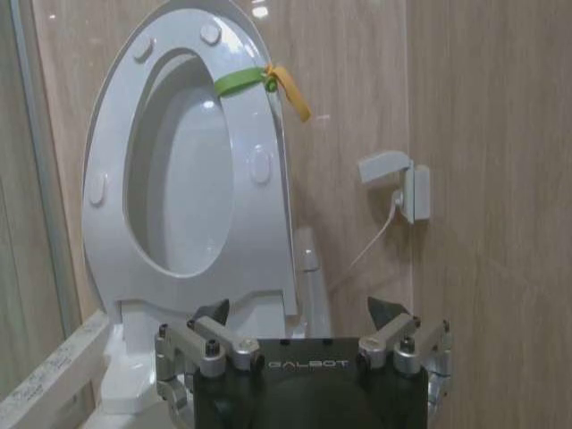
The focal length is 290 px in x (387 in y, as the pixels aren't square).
viewer distance to the raised lid at (179, 179) ... 568 millimetres.
more distant: pixel (108, 149) or pixel (508, 353) ... Pixel (108, 149).
pixel (223, 23) depth estimate ... 504 millimetres.
pixel (150, 138) observed depth ... 545 millimetres.
depth at pixel (256, 58) ... 490 millimetres.
direct distance the raised lid at (179, 179)–pixel (508, 353) ... 584 millimetres.
pixel (103, 266) depth ... 516 millimetres.
pixel (231, 46) depth ... 491 millimetres.
